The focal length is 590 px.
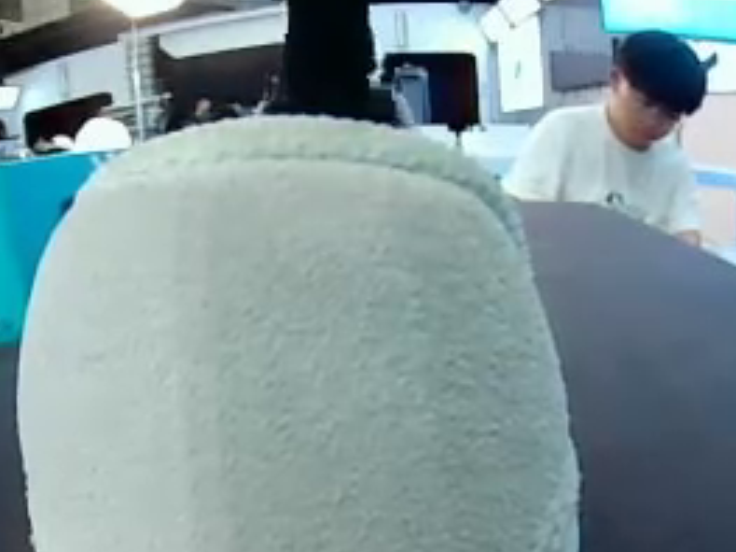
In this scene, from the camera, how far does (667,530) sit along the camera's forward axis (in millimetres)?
167

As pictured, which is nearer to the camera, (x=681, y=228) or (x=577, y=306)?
(x=577, y=306)

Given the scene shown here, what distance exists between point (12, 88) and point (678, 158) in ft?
24.200

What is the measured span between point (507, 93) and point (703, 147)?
2862 mm

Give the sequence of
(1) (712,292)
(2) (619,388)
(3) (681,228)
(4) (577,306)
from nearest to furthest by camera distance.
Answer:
1. (2) (619,388)
2. (4) (577,306)
3. (1) (712,292)
4. (3) (681,228)

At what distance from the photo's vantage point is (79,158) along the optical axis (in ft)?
1.600

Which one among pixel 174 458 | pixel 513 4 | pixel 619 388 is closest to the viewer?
pixel 174 458

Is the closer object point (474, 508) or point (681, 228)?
point (474, 508)

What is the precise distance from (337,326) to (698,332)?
14.83 inches

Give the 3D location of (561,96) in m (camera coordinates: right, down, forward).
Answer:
(1.944, -1.899, 5.672)

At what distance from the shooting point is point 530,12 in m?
5.942

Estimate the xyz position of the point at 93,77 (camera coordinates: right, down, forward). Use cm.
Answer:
(-312.3, -248.9, 620.2)

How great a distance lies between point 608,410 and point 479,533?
8.97 inches

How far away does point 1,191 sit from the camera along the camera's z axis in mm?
368

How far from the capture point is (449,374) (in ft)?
0.182

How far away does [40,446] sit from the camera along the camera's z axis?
57mm

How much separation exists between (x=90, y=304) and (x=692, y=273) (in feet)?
1.882

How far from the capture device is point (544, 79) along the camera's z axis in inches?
227.71

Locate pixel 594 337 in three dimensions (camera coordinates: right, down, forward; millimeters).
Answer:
(140, 33, 347)

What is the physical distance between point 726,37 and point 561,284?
1.332 meters

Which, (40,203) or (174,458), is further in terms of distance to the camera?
(40,203)

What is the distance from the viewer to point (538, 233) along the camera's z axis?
692mm

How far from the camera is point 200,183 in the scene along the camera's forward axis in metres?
0.057
